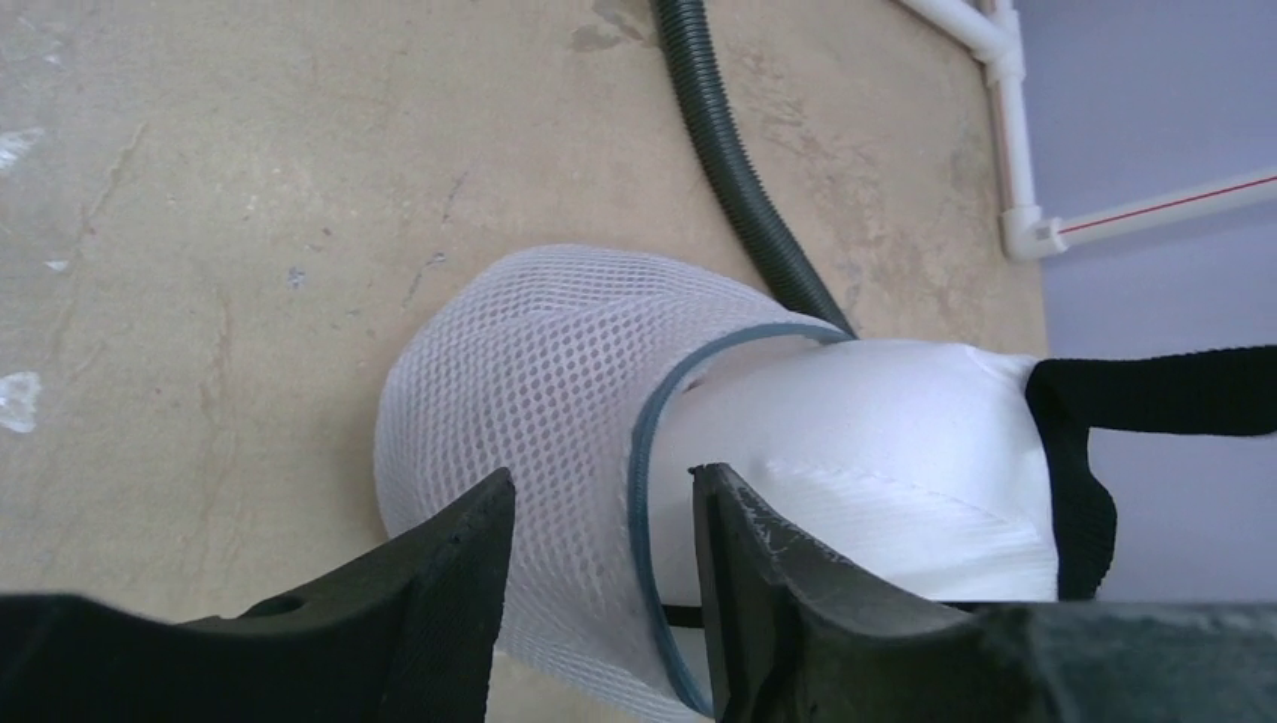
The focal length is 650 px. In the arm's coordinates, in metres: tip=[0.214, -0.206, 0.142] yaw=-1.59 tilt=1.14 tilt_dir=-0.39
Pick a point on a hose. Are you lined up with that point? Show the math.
Hose: pixel (777, 256)
Where the gripper would land if lowered straight down: (569, 477)
Offset right in the picture: about 0.193 m
Offset up in the picture: about 0.129 m
Picture right, in the arm's axes = (cos(yaw), sin(yaw)) = (cos(-1.59), sin(-1.59)) = (-0.019, -1.000)
Picture up, in the arm's axes = (-sin(yaw), cos(yaw)) = (1.000, -0.019)
Move = offset right * picture right + offset up * picture up = 0.193 * (-0.019, -1.000) + 0.129 * (1.000, -0.019) = (0.125, -0.195) m
Goal = tip + move = (0.214, -0.206) + (0.125, -0.195) = (0.339, -0.401) m
Length of the move = sqrt(0.125^2 + (-0.195)^2) = 0.232 m
Lined up (within 0.02 m)? 0.232 >= 0.02, so no
